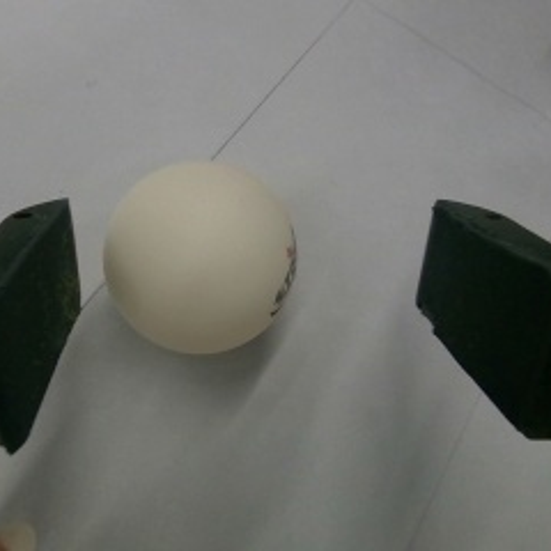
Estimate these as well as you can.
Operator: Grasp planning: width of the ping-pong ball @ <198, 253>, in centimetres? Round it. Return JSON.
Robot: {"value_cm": 4}
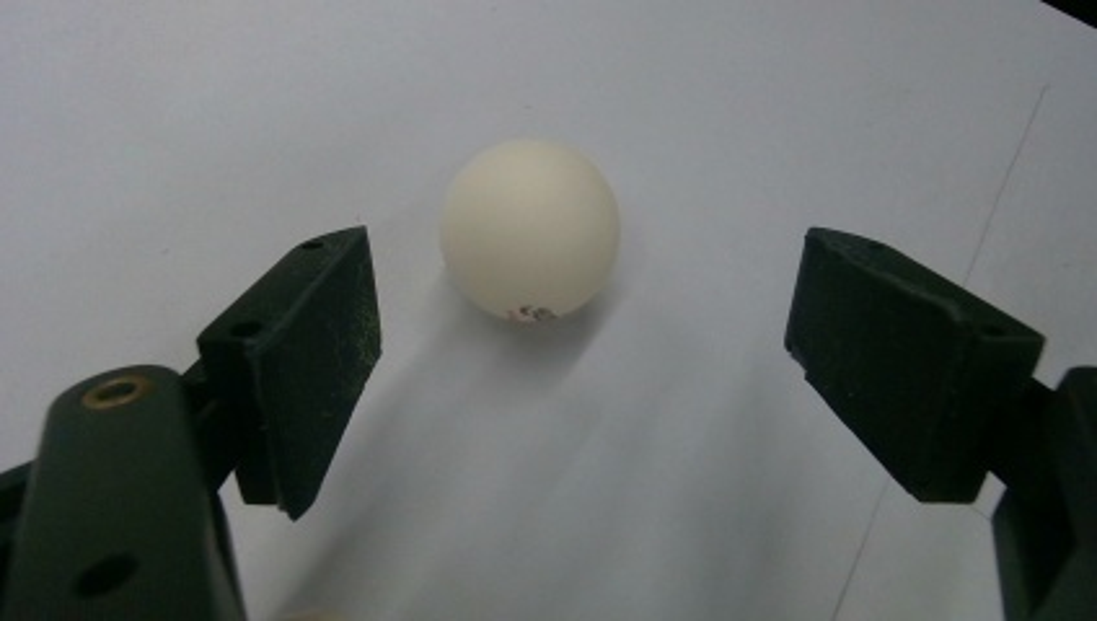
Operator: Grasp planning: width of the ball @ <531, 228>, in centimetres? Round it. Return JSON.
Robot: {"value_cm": 4}
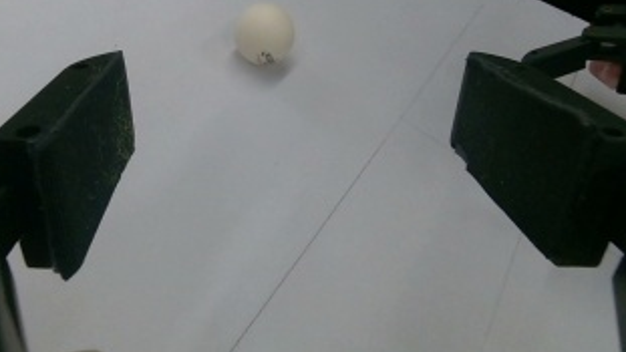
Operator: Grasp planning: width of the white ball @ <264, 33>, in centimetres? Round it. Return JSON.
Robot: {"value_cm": 4}
